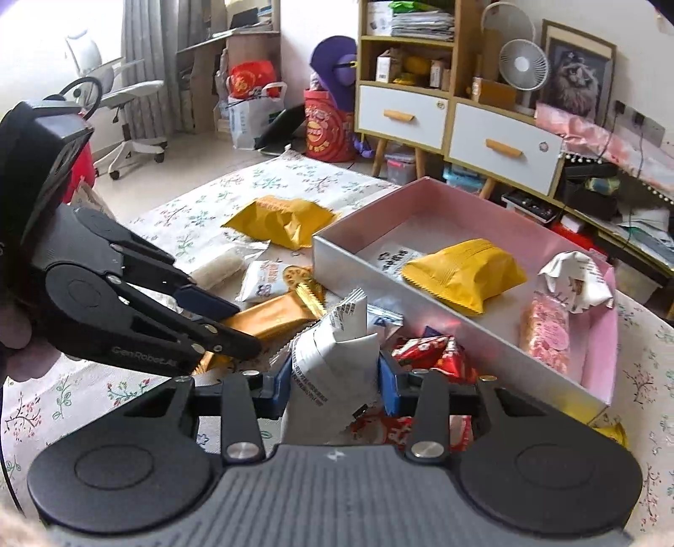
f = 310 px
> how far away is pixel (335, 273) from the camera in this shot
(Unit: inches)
9.9 in.
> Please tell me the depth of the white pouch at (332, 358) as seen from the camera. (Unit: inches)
4.7 in.
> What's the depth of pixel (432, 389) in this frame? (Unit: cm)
8.5 cm.
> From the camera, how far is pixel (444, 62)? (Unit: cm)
89.0 cm.
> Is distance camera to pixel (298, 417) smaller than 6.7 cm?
Nope.
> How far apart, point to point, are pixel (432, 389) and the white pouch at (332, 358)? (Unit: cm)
4.5 cm.
